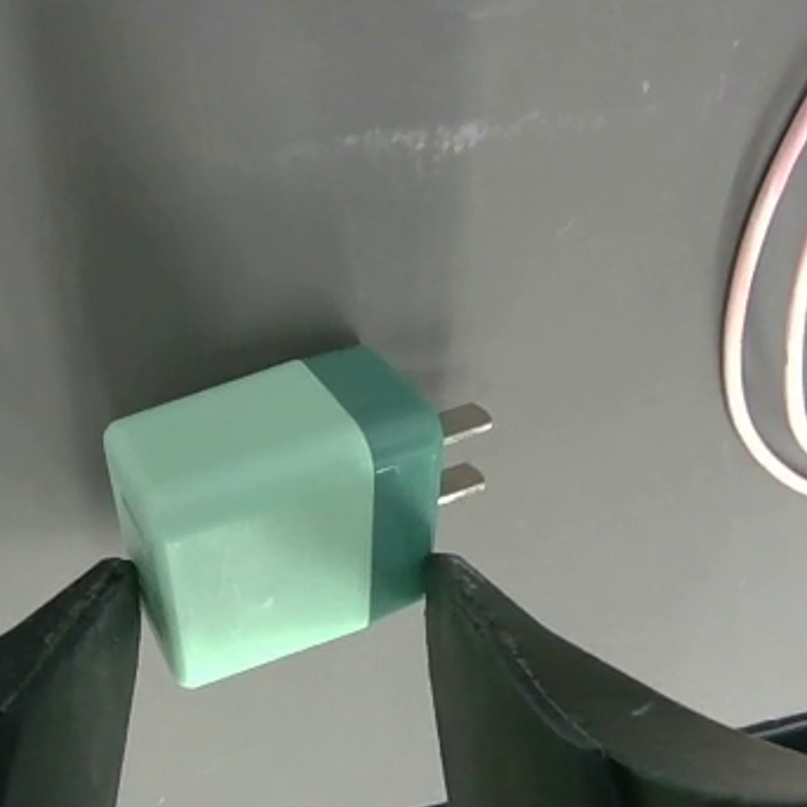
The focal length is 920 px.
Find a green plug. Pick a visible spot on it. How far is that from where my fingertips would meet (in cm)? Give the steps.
Where the fingertips would meet: pixel (279, 576), depth: about 14.9 cm
Green plug: pixel (262, 518), depth: about 12.4 cm
Ahead = object depth - fingertip depth = 12.4 - 14.9 = -2.5 cm
Right of the fingertips: about -0.2 cm
Down from the fingertips: about -1.1 cm
Distance = sqrt(ahead^2 + right^2 + down^2) = sqrt((-2.5)^2 + (-0.2)^2 + (-1.1)^2) = 2.7 cm
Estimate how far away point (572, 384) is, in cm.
16.4
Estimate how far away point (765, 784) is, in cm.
4.1
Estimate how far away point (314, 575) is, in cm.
13.4
